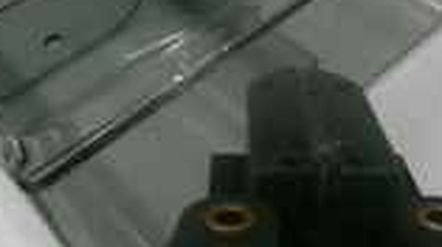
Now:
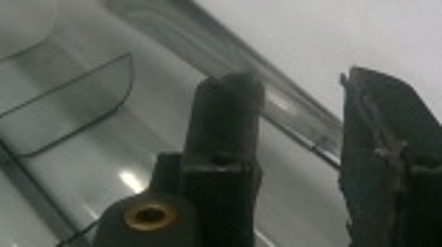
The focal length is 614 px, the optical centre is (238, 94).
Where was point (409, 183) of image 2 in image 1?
on the gripper
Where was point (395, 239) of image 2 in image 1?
on the gripper
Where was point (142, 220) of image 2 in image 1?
on the gripper
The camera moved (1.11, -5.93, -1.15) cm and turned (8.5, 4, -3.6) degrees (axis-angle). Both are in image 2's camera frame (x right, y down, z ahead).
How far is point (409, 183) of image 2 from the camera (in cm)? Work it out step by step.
Same point in image 1: it moves with the camera, so can't triangulate
Depth by eye ≈ 7.3 cm
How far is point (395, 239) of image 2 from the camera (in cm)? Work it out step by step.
Same point in image 1: it moves with the camera, so can't triangulate
Depth by eye ≈ 7.7 cm
